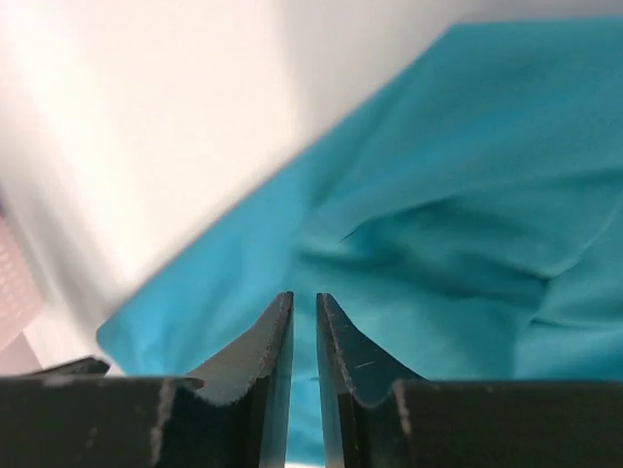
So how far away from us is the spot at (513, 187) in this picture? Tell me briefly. Looks like 16.8 centimeters.
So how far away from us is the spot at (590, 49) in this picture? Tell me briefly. Looks like 14.2 centimeters.
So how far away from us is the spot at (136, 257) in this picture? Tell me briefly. Looks like 35.7 centimeters.
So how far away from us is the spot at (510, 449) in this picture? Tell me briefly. Looks like 3.1 centimeters.
